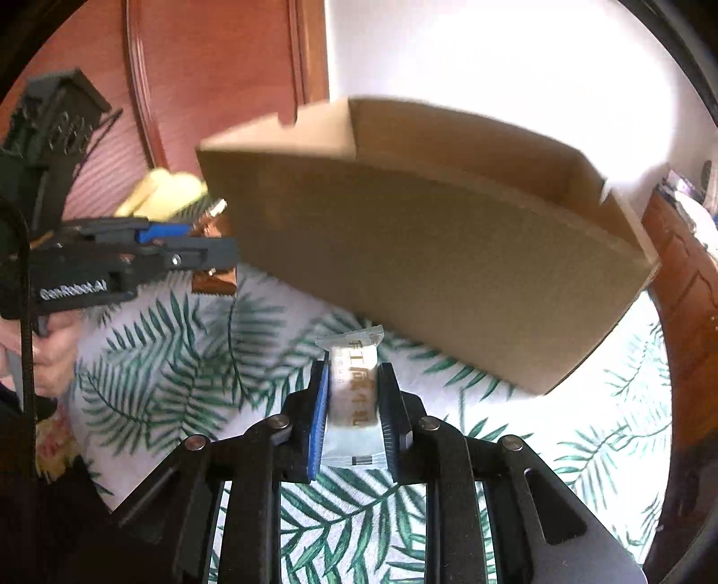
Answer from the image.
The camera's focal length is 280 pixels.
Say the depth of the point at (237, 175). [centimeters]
approx. 17.6 centimeters
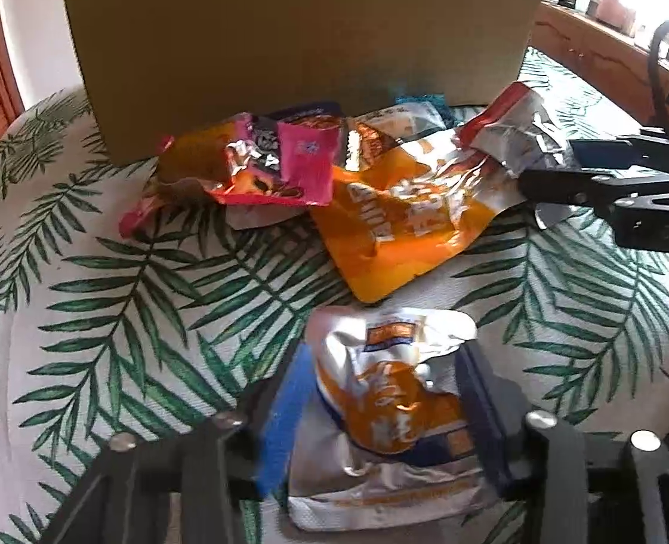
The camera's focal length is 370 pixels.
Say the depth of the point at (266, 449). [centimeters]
approx. 7.3 centimeters
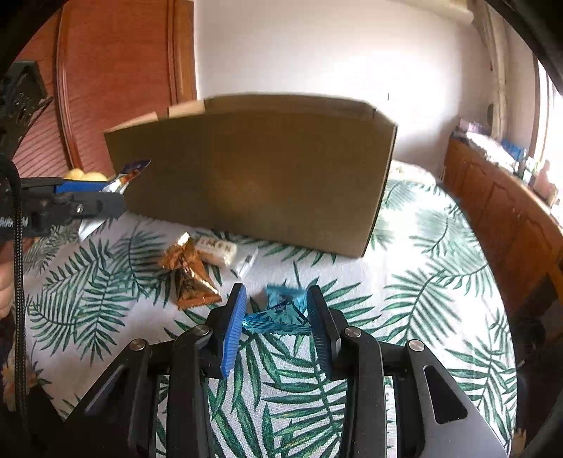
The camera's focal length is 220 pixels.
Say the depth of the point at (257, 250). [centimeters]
approx. 20.1 centimeters
